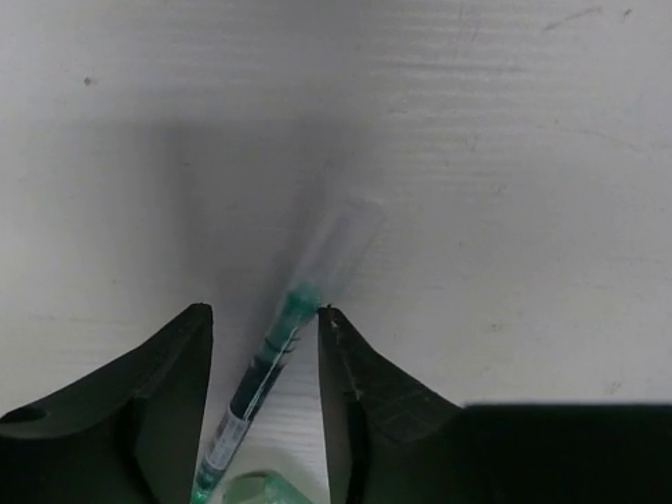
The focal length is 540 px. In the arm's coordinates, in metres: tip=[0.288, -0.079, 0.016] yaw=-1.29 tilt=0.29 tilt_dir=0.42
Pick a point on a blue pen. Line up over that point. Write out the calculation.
Blue pen: at (337, 250)
Going straight down, the gripper lands at: (264, 303)
Error right in the picture ≈ 0.020 m
Error up in the picture ≈ 0.019 m
Picture right, in the arm's axes = (cos(yaw), sin(yaw)) = (cos(-1.29), sin(-1.29)) = (0.277, -0.961)
Picture up, in the arm's axes = (-sin(yaw), cos(yaw)) = (0.961, 0.277)
Move = error right * picture right + error up * picture up = 0.020 * (0.277, -0.961) + 0.019 * (0.961, 0.277) = (0.024, -0.014) m
Target = tip + move = (0.288, -0.079) + (0.024, -0.014) = (0.312, -0.093) m
Distance to move = sqrt(0.024^2 + (-0.014)^2) = 0.028 m
Lined up to begin with (within 0.02 m)? 0.028 >= 0.02, so no
